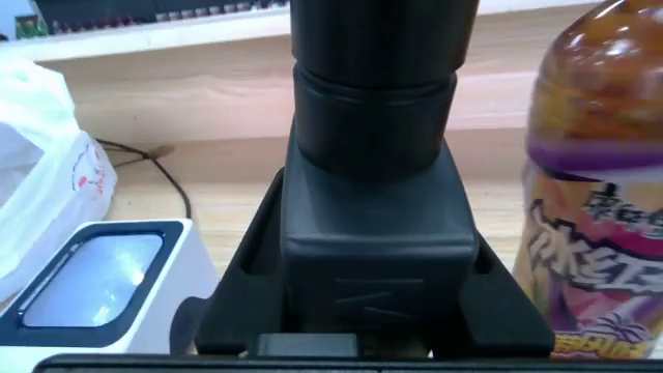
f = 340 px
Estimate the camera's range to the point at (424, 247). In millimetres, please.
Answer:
around 61 mm
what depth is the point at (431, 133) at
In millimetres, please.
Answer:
around 69 mm
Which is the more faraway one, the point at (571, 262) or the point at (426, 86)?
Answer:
the point at (571, 262)
